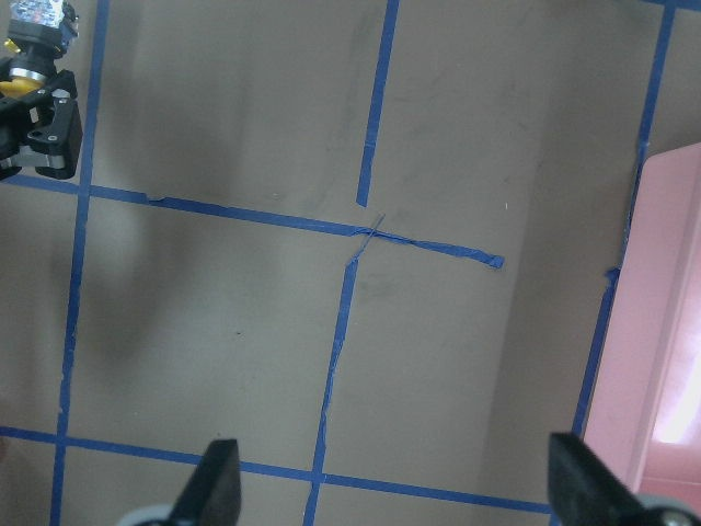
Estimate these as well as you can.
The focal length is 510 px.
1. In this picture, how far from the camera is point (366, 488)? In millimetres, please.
484 millimetres
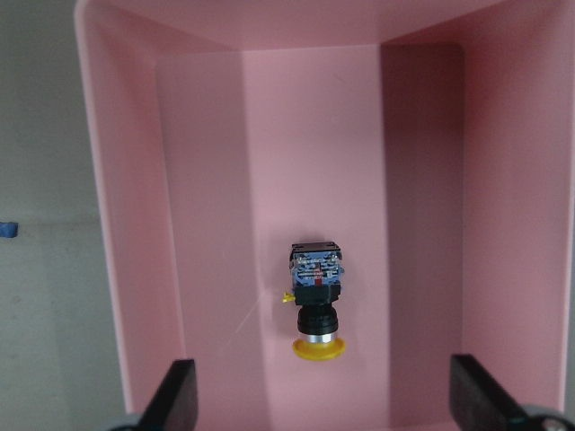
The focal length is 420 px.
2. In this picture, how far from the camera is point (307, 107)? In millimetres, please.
293 millimetres
